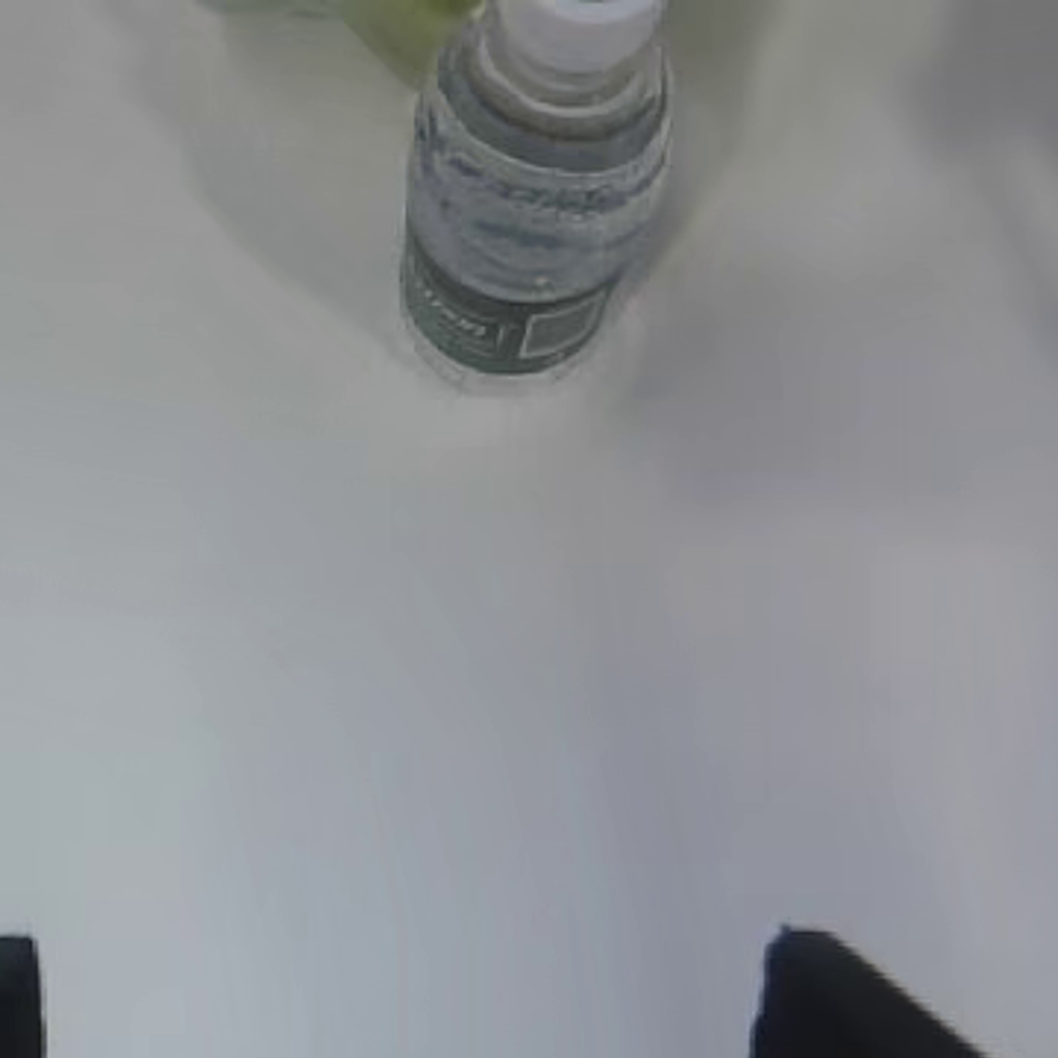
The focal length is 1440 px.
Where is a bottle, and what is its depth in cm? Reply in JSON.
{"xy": [539, 124], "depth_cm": 29.7}
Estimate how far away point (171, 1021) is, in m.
0.408
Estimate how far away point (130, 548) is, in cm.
42.8
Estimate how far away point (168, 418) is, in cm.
43.4
